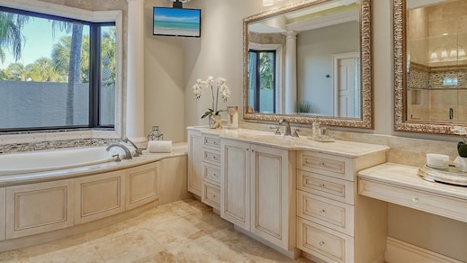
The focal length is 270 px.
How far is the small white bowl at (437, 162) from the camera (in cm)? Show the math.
Endpoints: (426, 160), (449, 162)
True size: about 15.0 cm
Size in pixels = sqrt((449 - 426)^2 + (162 - 160)^2) = 23 px
Depth = focal length * true size / size in pixels = 270 * 15.0 / 23 = 176.1 cm
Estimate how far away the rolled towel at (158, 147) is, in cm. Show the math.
Endpoints: (147, 146), (172, 146)
True size: about 32.0 cm
Size in pixels = 172 - 147 = 25 px
Depth = focal length * true size / size in pixels = 270 * 32.0 / 25 = 345.6 cm
